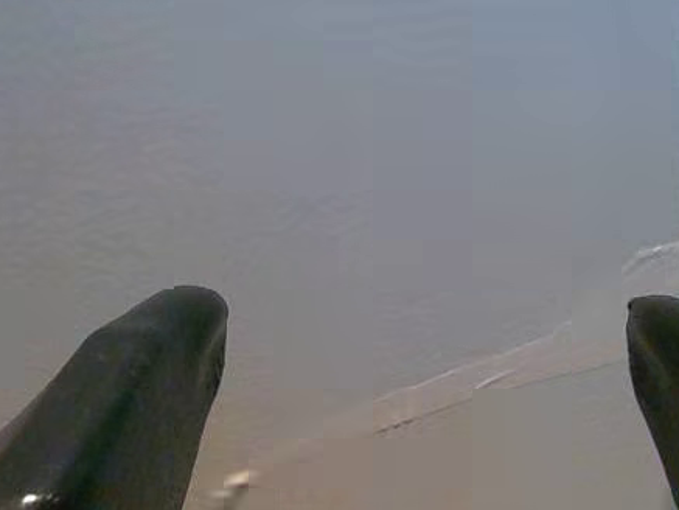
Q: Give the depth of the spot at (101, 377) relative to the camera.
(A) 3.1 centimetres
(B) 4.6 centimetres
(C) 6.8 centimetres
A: (C) 6.8 centimetres
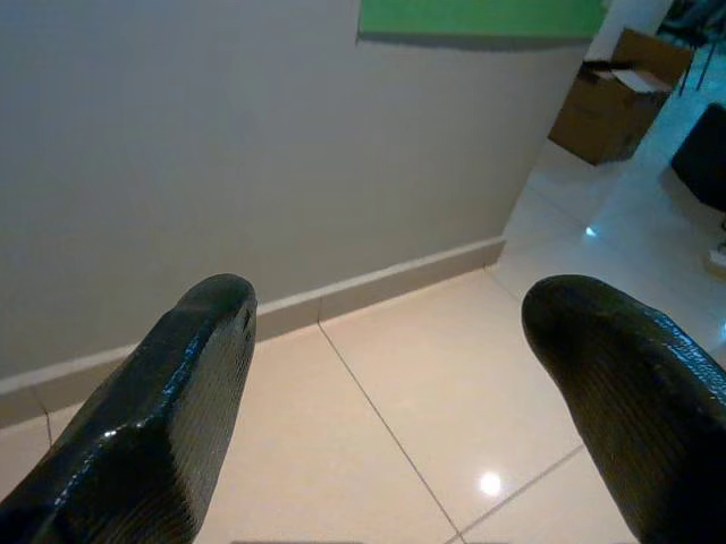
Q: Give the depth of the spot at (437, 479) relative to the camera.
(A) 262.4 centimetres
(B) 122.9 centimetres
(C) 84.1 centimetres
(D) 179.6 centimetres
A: (C) 84.1 centimetres
